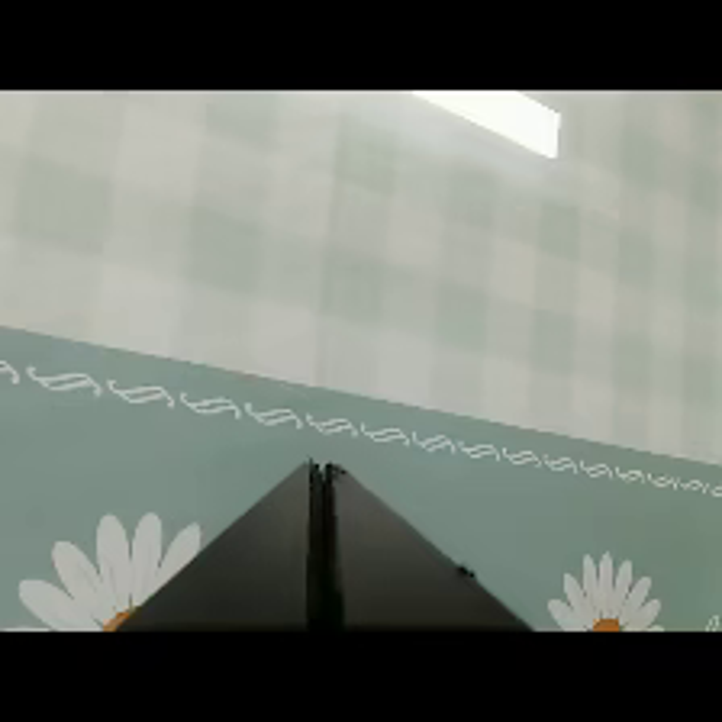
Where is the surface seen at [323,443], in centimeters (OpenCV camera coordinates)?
(-0.7, 3.6, 40.4)

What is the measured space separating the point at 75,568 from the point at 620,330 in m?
0.39

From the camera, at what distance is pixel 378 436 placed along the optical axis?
423mm

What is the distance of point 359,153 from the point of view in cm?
43.6

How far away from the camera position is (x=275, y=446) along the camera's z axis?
38.9cm

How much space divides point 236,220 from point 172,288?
5.1 cm

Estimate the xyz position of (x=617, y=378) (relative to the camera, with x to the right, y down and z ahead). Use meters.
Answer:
(0.194, 0.003, 0.535)

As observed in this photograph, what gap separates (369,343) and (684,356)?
0.29 meters

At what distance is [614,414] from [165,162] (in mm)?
340

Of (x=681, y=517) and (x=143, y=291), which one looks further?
(x=681, y=517)

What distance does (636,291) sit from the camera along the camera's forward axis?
0.56 metres

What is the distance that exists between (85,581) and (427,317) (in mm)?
233

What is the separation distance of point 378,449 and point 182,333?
0.413ft

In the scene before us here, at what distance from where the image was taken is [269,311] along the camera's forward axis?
0.39 metres

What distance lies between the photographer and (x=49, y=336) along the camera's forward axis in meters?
0.34

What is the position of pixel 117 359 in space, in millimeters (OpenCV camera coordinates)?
(-99, -7, 350)

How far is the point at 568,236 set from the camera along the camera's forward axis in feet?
1.71

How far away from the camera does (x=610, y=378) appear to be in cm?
53.2

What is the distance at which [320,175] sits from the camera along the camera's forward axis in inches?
16.54

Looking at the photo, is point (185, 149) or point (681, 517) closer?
point (185, 149)

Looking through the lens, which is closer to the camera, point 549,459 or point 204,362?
point 204,362
